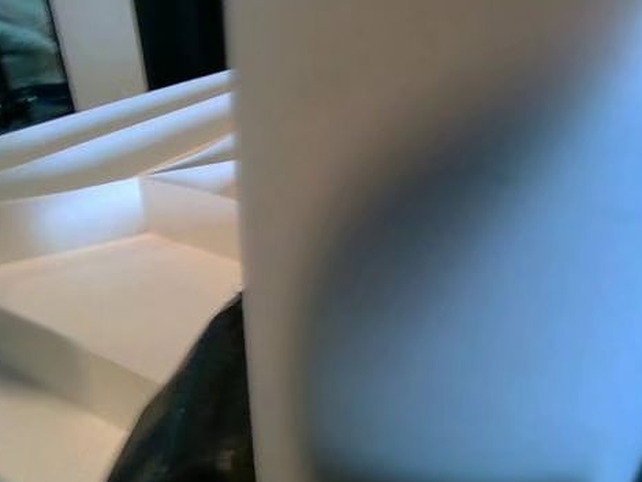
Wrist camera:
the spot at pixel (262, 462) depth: 65 millimeters
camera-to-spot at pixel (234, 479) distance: 61 millimeters
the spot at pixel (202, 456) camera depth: 61 millimeters
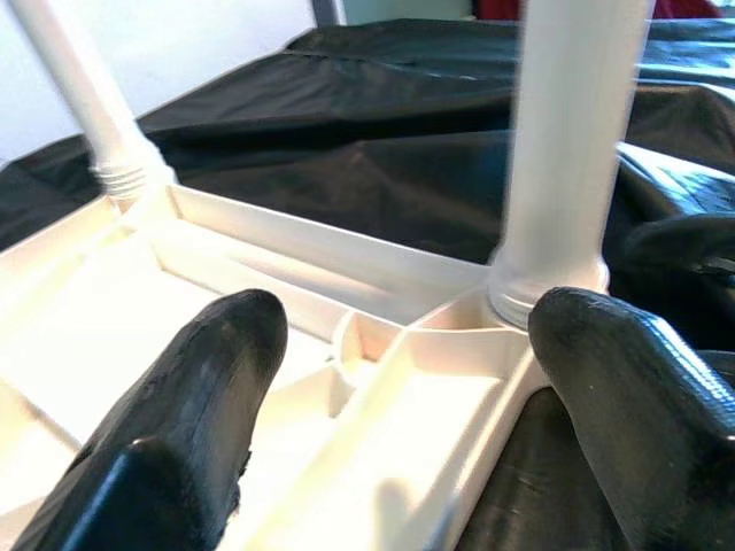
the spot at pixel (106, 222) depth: 290 millimeters
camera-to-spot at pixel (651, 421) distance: 66 millimeters
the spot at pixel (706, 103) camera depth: 331 millimeters
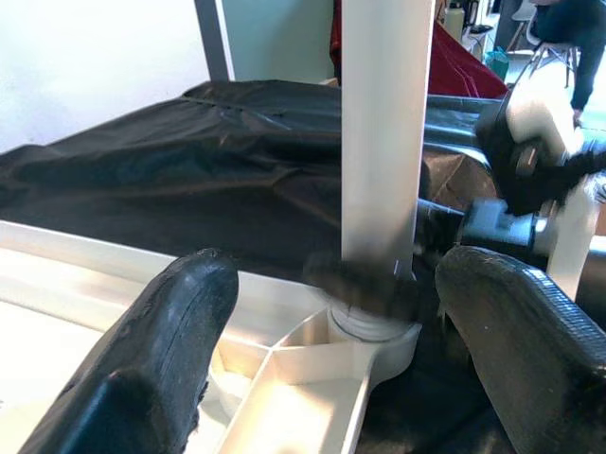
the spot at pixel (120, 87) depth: 672 millimeters
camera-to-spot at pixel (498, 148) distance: 166 millimeters
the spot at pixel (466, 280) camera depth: 85 millimeters
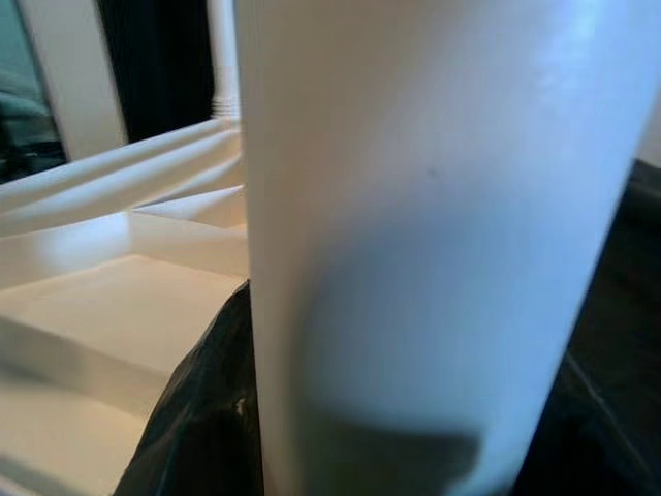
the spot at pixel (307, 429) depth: 59 millimeters
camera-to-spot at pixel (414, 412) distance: 55 millimeters
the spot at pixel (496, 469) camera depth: 58 millimeters
